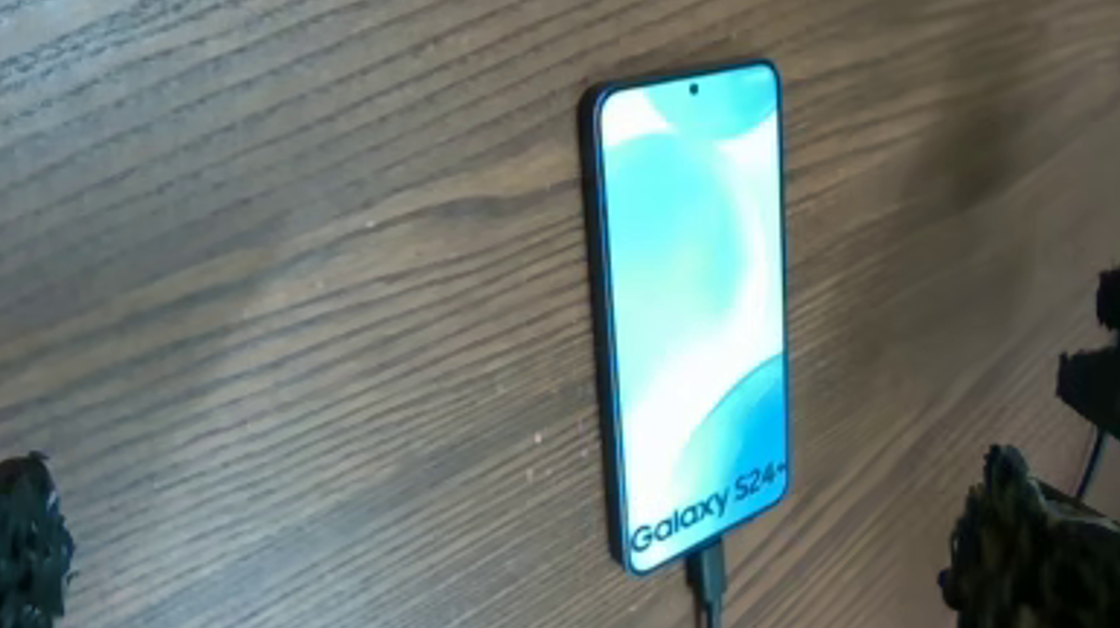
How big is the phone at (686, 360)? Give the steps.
Actual size ≈ 15.5 cm
Opposite edges: (681, 75), (690, 549)
Apparent size = √((690 − 681)² + (549 − 75)²) = 474 px
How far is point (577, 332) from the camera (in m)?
0.28
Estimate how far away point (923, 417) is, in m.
0.40
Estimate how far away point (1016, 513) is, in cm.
9.0
